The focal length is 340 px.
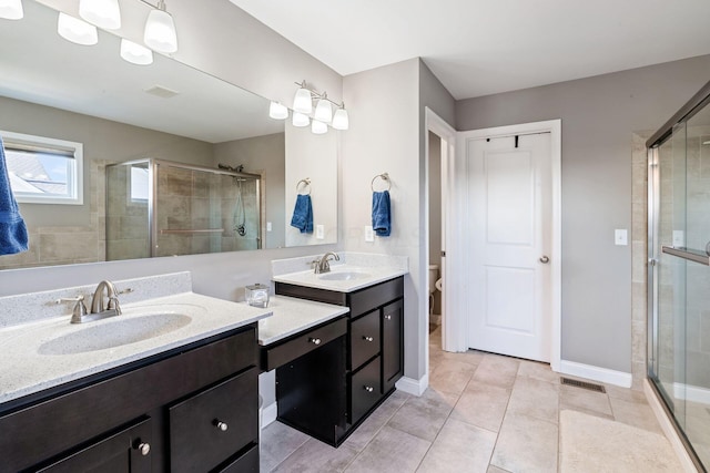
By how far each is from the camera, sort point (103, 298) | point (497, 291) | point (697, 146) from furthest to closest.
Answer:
point (497, 291)
point (697, 146)
point (103, 298)

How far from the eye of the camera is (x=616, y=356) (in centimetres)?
253

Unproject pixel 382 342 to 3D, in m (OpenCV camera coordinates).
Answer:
(0.17, 0.68, 2.14)

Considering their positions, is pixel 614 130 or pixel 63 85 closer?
pixel 63 85

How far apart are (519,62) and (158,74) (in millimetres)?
2286

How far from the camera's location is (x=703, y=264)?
162cm

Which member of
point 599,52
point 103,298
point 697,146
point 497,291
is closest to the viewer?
point 103,298

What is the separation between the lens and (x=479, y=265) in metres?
3.08

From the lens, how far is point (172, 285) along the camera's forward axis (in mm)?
1521

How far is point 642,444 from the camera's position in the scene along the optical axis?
181 centimetres

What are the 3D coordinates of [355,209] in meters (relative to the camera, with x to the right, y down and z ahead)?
(0.00, -0.20, 2.57)

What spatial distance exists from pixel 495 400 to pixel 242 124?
7.82 feet

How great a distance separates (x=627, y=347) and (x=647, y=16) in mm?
2177

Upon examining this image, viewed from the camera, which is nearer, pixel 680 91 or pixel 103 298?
pixel 103 298

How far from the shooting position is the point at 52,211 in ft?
3.95

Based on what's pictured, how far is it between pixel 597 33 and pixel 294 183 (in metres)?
2.06

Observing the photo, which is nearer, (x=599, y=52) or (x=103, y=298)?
(x=103, y=298)

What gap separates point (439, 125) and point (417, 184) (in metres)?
0.70

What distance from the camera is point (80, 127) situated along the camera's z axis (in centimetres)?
127

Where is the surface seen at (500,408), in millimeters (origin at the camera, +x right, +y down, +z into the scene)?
(949, 1119, 2188)

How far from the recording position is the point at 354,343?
6.10 ft

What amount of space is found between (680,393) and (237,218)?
105 inches

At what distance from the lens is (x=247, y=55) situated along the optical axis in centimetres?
187
